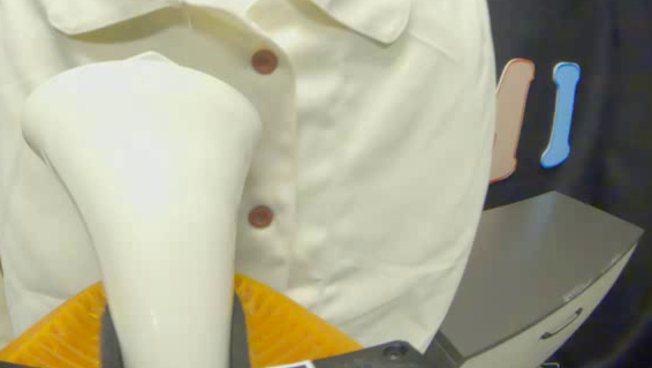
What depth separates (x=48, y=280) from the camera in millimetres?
190

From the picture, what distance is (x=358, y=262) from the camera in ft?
0.832

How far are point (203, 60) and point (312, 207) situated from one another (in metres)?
0.118

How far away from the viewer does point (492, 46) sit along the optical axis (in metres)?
0.269

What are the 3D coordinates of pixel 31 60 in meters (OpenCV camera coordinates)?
(-0.167, -0.080, 0.158)

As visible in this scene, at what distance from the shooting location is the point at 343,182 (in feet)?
0.769

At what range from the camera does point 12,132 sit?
166 millimetres

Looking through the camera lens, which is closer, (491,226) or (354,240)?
(354,240)

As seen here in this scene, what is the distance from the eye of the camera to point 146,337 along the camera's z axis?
92 mm

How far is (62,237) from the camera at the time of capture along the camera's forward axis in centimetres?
18.6

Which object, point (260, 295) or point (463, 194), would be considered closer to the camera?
point (260, 295)

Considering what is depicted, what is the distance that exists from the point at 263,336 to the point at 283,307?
18 millimetres

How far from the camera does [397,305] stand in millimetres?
273

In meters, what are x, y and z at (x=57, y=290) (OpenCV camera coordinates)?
(-0.163, 0.090, 0.193)

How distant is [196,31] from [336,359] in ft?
0.623

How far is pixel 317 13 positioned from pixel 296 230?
14.7 cm

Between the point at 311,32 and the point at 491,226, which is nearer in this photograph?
the point at 311,32

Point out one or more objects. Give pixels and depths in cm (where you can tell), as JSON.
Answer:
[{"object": "cream button-up shirt", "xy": [365, 149], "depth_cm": 23.3}, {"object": "cream garment steamer", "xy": [152, 184]}, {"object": "grey cabinet", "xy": [538, 276]}]
